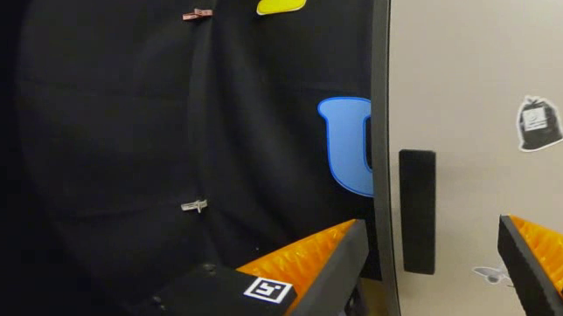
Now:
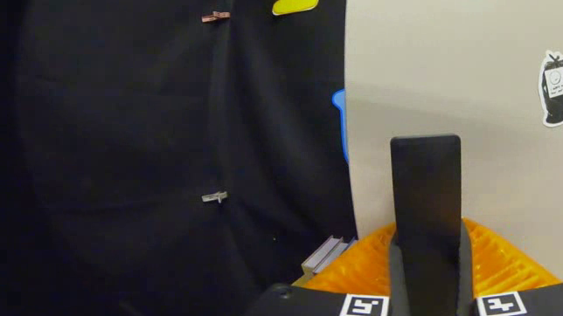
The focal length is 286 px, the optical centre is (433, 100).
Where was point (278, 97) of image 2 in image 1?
[260, 102]
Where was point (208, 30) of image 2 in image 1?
[189, 28]
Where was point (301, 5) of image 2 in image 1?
[287, 5]
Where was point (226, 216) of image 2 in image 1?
[207, 225]
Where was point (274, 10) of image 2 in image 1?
[259, 10]
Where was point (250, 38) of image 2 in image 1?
[232, 39]
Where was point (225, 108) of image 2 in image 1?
[204, 112]
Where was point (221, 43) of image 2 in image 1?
[202, 43]
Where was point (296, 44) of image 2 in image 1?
[281, 46]
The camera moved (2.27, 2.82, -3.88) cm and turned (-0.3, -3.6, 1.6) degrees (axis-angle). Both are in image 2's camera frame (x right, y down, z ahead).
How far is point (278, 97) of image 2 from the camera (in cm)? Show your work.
Match in image 1: (260, 102)
Lens distortion: too large to triangulate
Depth ≈ 79.5 cm
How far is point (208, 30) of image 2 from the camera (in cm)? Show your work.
Match in image 1: (189, 28)
Lens distortion: too large to triangulate
Depth ≈ 72.7 cm
